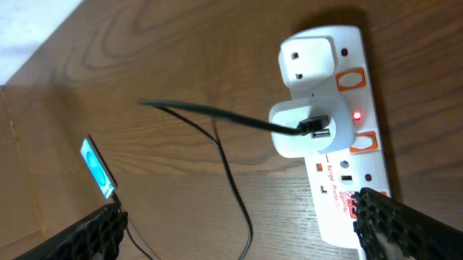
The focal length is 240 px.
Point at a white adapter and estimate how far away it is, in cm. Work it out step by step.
Pixel: (322, 60)
Edge pixels: (276, 149), (378, 130)
Size in the image = sqrt((378 - 276)^2 + (149 - 130)^2) = 104 px
Actual size ≈ 8.5 cm
Distance from the camera = focal length * actual size / size in the image = 240 * 8.5 / 104 = 19.6 cm
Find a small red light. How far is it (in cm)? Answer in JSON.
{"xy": [359, 115], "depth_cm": 19.6}
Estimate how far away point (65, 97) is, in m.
0.589
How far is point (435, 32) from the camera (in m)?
0.177
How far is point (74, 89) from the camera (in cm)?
55.0
